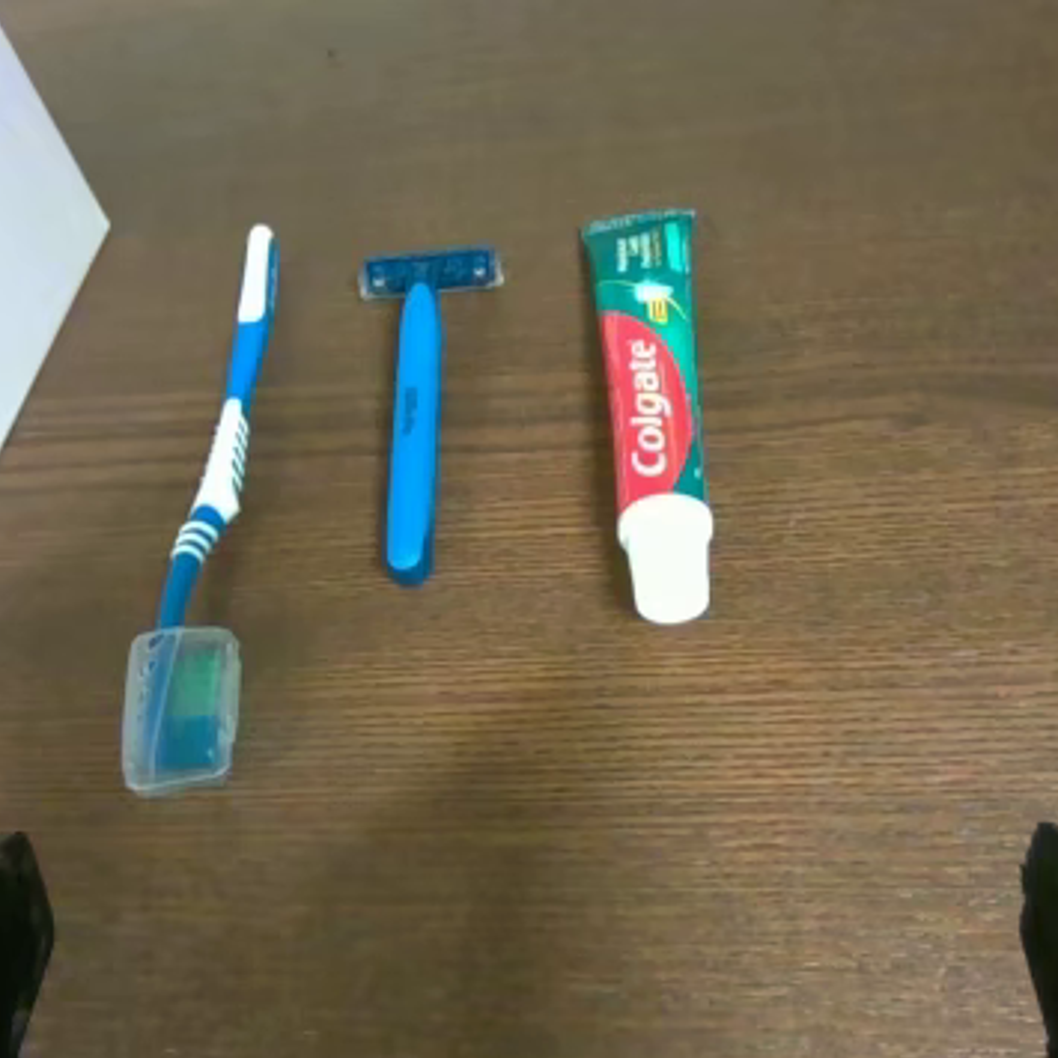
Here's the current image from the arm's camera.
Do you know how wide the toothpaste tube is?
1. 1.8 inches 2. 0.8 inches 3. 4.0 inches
2
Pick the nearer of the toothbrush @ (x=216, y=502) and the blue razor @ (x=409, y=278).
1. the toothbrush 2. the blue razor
1
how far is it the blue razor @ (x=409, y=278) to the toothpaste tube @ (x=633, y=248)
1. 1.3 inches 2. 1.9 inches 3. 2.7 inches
3
